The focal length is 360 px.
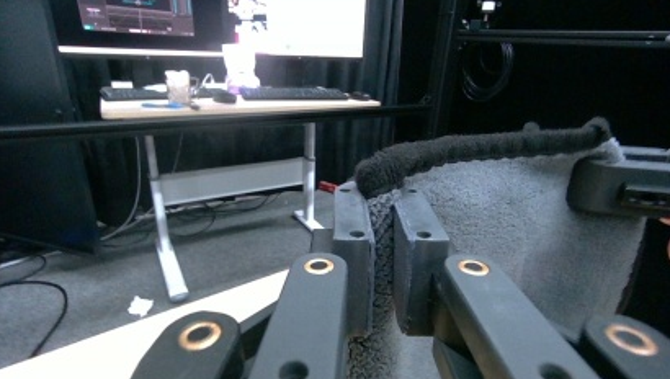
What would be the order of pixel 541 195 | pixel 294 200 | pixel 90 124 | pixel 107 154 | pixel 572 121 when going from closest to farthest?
pixel 541 195 < pixel 90 124 < pixel 572 121 < pixel 107 154 < pixel 294 200

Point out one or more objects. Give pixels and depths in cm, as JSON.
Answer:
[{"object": "towel", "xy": [518, 216], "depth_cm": 14.8}]

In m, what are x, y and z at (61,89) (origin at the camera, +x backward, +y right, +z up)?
(-1.181, -0.906, 0.333)

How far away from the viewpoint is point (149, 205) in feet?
6.084

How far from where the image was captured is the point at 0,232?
1526 millimetres

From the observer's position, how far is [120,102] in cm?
115.3

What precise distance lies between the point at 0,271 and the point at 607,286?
2.017 m

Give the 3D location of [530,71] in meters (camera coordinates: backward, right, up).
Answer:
(-1.243, 0.693, 0.421)

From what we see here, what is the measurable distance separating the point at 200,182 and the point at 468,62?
1277 millimetres

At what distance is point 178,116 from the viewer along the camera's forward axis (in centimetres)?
102.9

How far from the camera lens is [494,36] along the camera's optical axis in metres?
1.250

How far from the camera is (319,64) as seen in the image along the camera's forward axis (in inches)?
82.38

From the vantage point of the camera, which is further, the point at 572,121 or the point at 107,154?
the point at 107,154

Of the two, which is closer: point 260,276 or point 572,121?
point 572,121

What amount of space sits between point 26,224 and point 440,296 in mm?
1917

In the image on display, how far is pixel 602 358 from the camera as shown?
51 mm

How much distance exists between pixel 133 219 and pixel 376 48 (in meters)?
1.773

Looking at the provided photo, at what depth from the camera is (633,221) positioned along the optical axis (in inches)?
6.58
